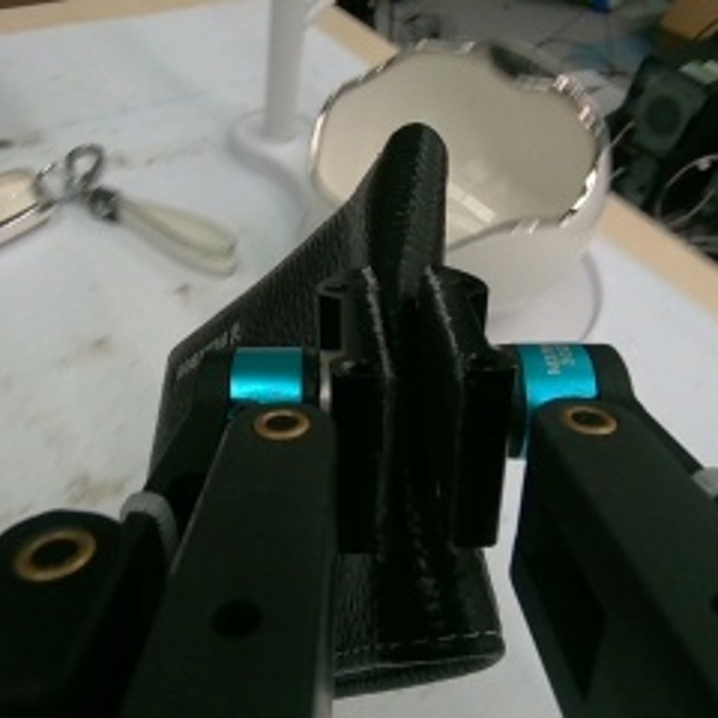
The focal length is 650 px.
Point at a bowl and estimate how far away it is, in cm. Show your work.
Location: (489, 136)
Edge pixels: (340, 90), (593, 227)
Apparent size = √((593 − 340)² + (227 − 90)²) = 288 px
Real size ≈ 13.3 cm
Distance = focal length × real size / apparent size = 650 × 13.3 / 288 = 30.0 cm
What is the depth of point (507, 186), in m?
0.31
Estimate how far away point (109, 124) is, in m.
0.42
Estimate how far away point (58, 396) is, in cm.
27.6
